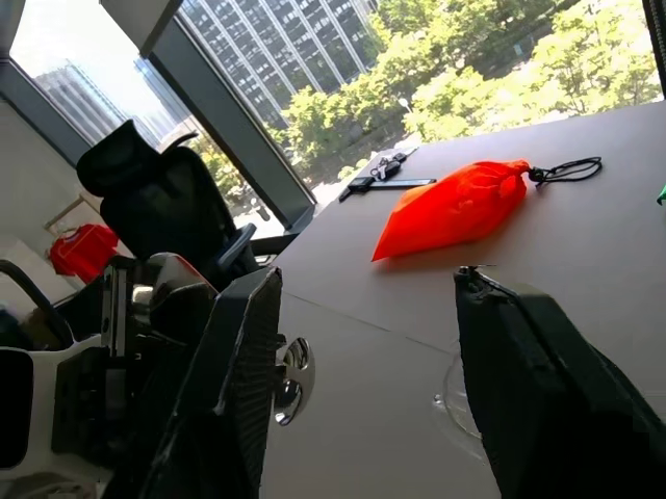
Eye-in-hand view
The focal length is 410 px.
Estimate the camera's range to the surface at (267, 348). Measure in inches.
Around 3.1 inches
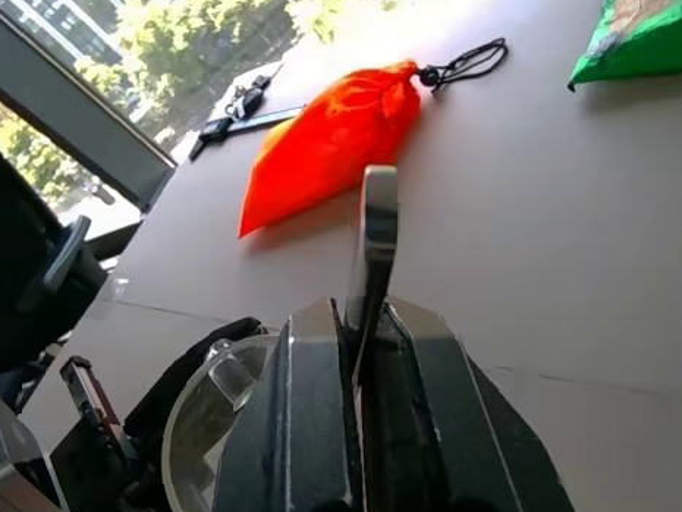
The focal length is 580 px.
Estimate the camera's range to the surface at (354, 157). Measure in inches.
Around 19.6 inches
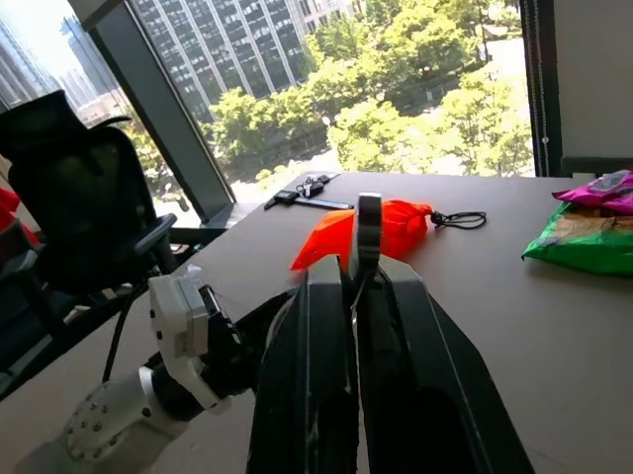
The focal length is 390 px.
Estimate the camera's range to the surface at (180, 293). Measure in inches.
Around 10.8 inches
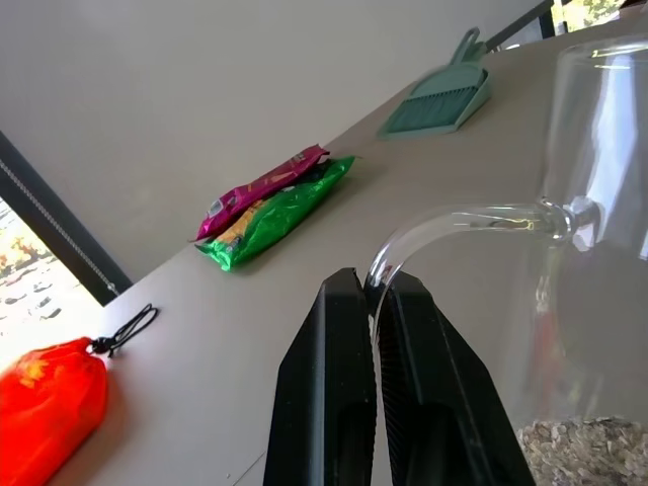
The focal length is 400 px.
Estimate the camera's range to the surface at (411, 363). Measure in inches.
Around 2.5 inches
